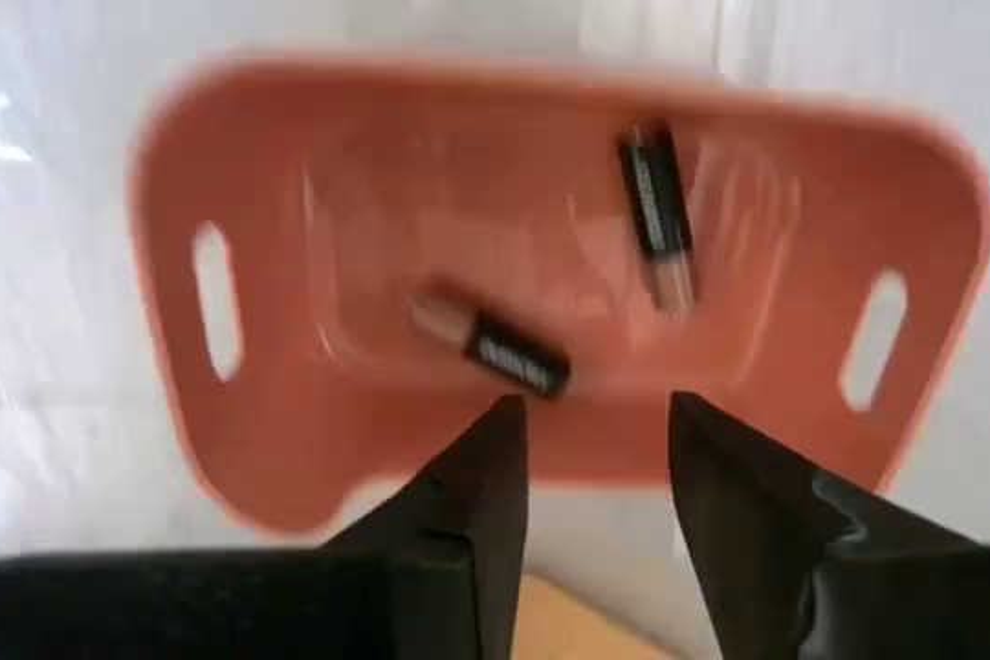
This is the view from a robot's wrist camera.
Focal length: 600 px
Would the black-and-copper battery near (648,156) be in the half of this photo touching the neighbouring image if the neighbour went on the right? yes
In a per-half count of items, which half's total, right or left, does the black-and-copper battery near (648,156) add to? right
